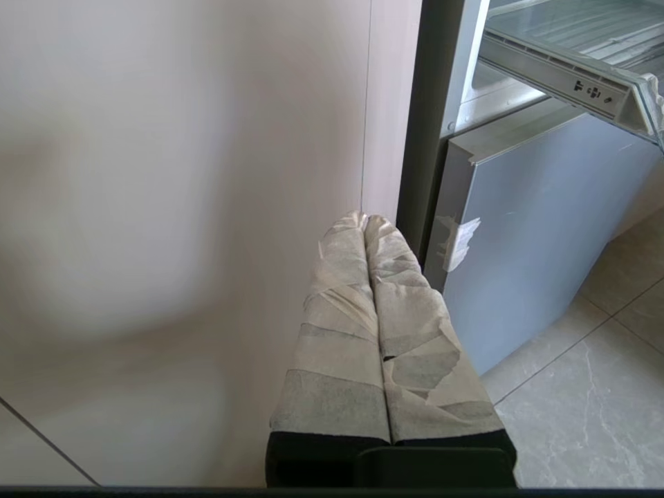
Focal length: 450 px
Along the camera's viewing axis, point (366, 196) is 59.8 cm out.
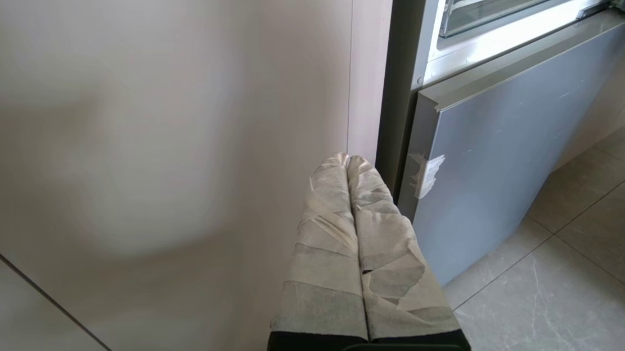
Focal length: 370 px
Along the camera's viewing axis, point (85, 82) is 33.0 cm out.
